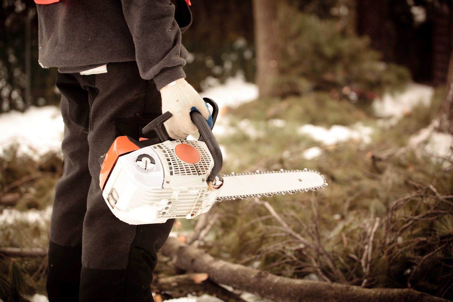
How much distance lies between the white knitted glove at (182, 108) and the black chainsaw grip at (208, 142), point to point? About 0.11 m, straight-line.
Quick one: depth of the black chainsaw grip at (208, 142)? Its depth is about 1.29 m.
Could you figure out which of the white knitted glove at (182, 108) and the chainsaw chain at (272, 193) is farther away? the chainsaw chain
